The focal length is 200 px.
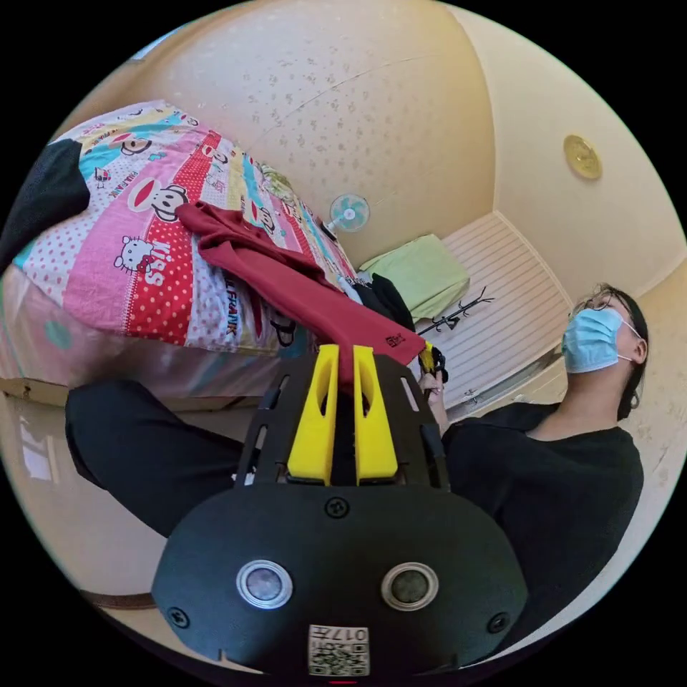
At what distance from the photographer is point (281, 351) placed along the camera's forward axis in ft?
1.69

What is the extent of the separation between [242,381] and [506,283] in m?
3.37

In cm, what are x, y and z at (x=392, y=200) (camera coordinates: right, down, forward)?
(55.0, -174.9, 194.4)

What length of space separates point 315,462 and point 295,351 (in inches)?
19.91

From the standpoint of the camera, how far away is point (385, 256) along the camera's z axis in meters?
2.74

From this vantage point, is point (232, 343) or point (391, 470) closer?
point (391, 470)

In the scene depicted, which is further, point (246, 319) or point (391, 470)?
point (246, 319)

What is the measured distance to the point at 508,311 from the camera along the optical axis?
2279 mm

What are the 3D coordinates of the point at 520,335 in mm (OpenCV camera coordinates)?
(2438, -200, 2174)

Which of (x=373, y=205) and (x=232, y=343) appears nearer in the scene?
(x=232, y=343)

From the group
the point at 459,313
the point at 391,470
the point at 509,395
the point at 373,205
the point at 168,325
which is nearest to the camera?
the point at 391,470

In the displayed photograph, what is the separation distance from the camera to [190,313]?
0.976ft

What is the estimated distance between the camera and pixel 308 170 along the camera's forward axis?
1371 mm

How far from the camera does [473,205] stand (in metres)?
2.23

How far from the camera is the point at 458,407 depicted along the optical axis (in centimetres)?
190.5

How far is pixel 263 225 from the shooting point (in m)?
0.75

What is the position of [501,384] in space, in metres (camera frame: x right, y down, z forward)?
(1.583, 0.355, 1.672)

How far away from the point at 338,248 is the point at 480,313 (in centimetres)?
214.7

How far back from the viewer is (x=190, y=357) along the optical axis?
336 millimetres

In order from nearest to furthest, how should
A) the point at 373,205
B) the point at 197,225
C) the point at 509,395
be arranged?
the point at 197,225 < the point at 509,395 < the point at 373,205

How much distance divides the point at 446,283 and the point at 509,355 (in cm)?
132.8

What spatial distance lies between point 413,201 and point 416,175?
0.37 meters

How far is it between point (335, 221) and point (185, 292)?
188.2 centimetres
